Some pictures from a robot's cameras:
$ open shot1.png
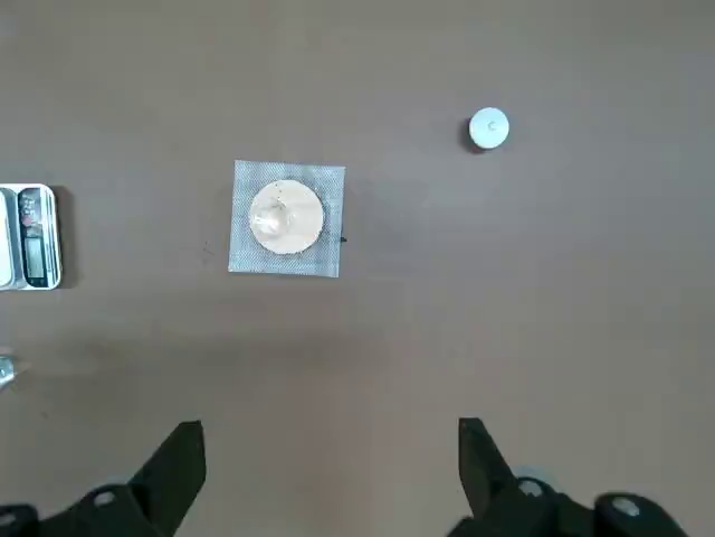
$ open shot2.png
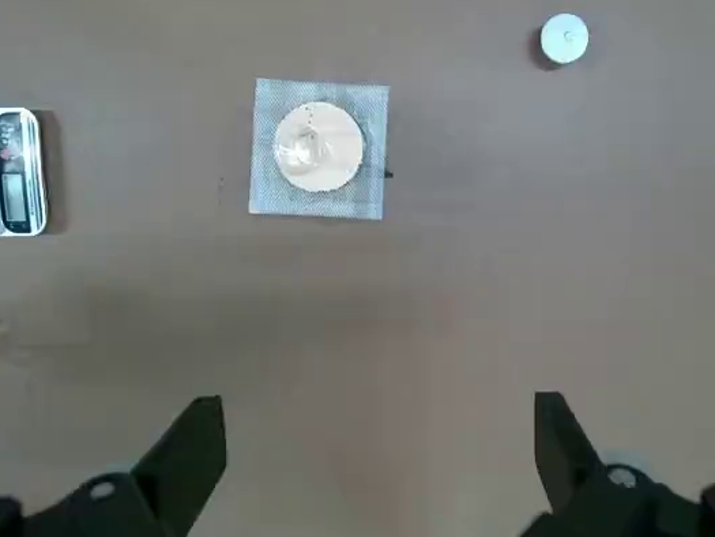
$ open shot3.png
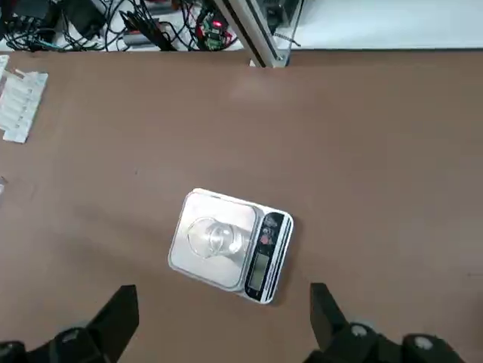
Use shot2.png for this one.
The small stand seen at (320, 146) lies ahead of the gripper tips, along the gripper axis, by 35 cm.
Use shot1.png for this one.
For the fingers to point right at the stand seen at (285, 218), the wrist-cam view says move up.
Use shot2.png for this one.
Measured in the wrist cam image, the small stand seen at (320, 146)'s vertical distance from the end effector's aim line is 8 cm up.
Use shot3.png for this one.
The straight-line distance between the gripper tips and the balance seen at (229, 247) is 32 cm.
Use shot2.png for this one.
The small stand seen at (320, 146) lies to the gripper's left.
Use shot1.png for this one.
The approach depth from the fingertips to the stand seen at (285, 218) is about 34 cm.
